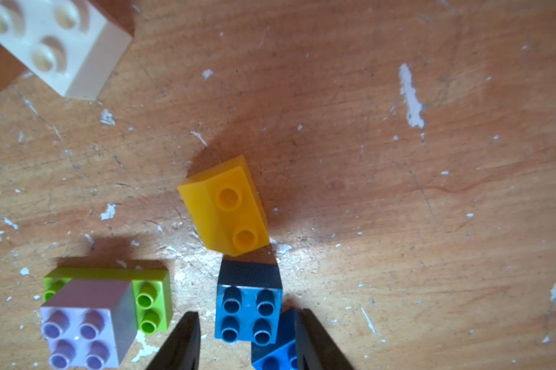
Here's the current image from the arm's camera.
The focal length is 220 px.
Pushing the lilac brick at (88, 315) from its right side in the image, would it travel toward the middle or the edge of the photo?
the edge
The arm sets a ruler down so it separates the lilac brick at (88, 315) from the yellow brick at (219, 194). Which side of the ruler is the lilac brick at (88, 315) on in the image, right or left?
left
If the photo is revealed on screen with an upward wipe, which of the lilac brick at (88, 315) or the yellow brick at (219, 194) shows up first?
the lilac brick
